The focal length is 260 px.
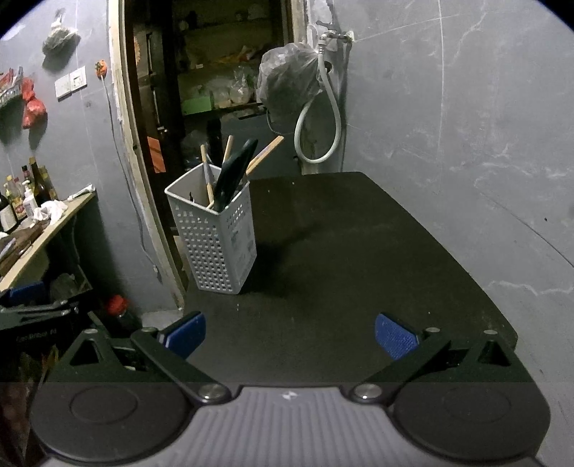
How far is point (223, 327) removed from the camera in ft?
1.150

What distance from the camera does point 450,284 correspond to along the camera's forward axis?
1.262ft

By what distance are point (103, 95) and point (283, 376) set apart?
1.161m

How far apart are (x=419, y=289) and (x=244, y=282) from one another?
0.280 meters

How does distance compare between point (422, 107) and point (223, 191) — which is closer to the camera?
point (223, 191)

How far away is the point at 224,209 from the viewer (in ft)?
1.075

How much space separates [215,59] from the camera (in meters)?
1.724

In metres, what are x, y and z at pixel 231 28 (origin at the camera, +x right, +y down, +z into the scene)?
(-0.476, -1.795, 1.584)

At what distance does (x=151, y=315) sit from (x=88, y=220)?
0.650 m

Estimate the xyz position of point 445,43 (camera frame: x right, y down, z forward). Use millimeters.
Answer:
(279, -368, 309)

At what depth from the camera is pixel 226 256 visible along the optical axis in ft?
1.166

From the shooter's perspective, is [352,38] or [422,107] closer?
[422,107]

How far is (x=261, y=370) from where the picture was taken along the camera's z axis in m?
0.293

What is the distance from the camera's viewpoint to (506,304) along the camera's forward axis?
308 millimetres

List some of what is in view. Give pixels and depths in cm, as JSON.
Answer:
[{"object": "dark counter", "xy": [359, 234], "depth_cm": 52.6}]

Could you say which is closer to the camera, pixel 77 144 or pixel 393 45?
pixel 393 45

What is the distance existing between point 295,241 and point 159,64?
168.7 centimetres

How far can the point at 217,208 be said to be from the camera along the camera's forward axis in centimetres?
32.0
